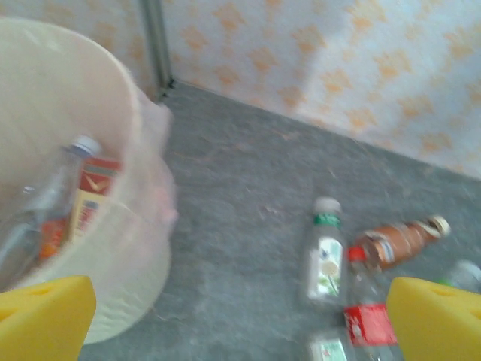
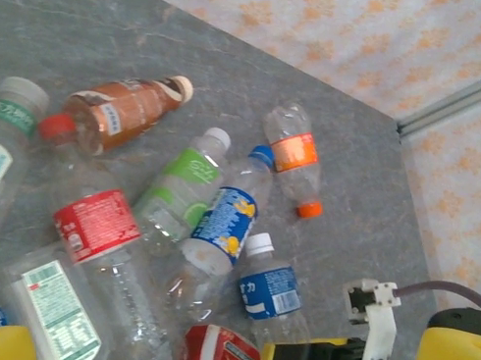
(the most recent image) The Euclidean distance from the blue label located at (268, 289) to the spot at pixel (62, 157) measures 23cm.
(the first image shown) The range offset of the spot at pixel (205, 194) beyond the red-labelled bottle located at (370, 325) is 15cm.
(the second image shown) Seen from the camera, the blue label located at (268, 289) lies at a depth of 39cm.
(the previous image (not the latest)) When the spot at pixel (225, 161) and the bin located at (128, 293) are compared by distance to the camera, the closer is the bin located at (128, 293).
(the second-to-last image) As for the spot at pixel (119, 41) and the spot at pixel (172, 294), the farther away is the spot at pixel (119, 41).
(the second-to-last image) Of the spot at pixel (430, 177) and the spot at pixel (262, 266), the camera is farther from the spot at pixel (430, 177).
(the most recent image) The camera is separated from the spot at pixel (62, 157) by 33cm.
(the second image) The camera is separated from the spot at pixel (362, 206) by 66cm.
